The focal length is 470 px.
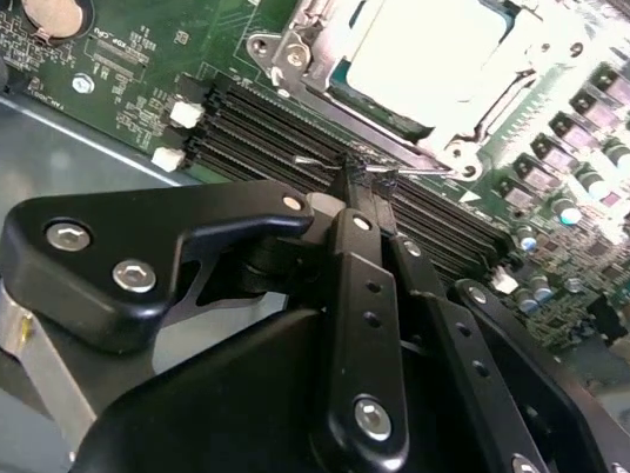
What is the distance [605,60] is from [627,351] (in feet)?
0.421

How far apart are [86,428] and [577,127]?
17.5 cm

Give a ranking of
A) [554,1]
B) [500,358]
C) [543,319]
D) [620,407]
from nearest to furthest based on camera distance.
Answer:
[500,358], [554,1], [620,407], [543,319]

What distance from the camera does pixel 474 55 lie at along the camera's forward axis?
0.152 m

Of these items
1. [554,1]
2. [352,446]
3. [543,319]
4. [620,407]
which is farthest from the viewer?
[543,319]

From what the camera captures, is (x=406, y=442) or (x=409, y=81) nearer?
(x=406, y=442)

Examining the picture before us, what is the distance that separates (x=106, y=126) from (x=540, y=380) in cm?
17.3

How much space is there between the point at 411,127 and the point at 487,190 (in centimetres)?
4.5

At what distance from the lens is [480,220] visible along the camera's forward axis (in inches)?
7.85

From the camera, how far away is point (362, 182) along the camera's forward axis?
0.149 metres

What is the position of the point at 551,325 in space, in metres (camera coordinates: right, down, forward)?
(0.120, 0.045, 0.235)

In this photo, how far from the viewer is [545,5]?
0.482ft

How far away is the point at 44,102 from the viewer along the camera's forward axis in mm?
180

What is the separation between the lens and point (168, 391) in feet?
0.203

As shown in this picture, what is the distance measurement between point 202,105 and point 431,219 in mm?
104

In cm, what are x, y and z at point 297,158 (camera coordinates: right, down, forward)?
(-0.7, -3.1, 18.5)

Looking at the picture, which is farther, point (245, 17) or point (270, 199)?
point (245, 17)

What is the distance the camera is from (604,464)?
78 mm

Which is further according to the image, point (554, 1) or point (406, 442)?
point (554, 1)

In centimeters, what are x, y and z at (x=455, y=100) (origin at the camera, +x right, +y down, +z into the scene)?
(4.9, -4.8, 16.2)

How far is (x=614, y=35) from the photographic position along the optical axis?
0.153m

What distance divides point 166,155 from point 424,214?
107mm

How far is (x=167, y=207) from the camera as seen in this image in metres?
0.090
